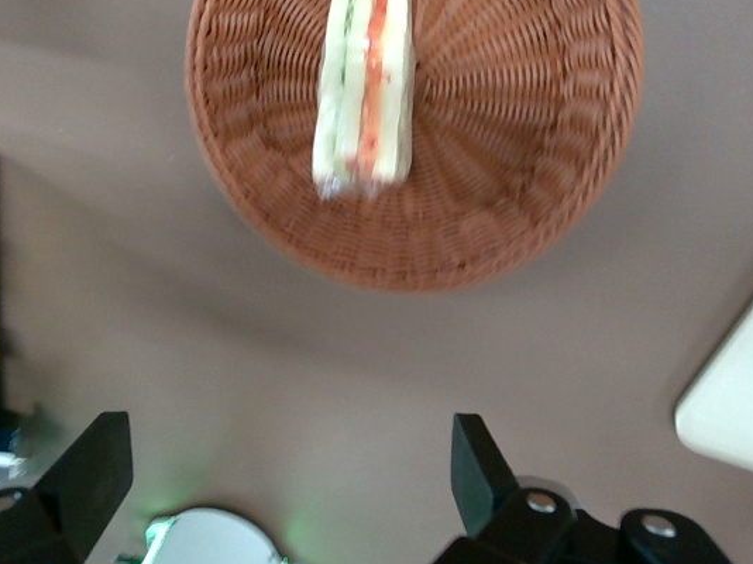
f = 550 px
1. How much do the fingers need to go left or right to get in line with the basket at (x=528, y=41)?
0.142 m right
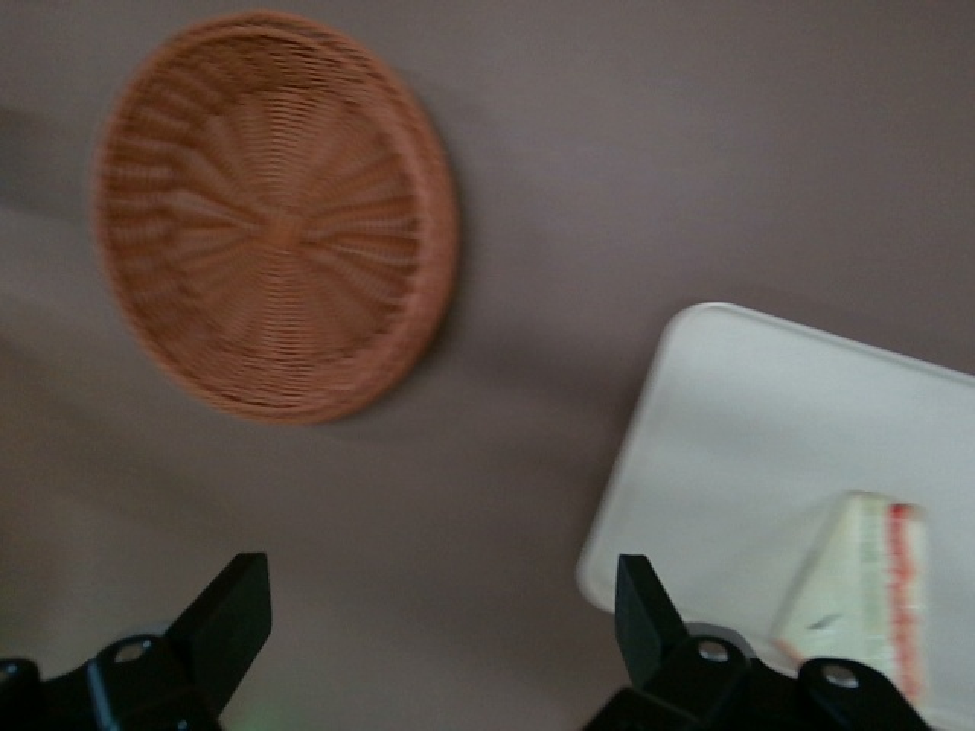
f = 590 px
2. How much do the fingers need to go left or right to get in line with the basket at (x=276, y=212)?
0.159 m left
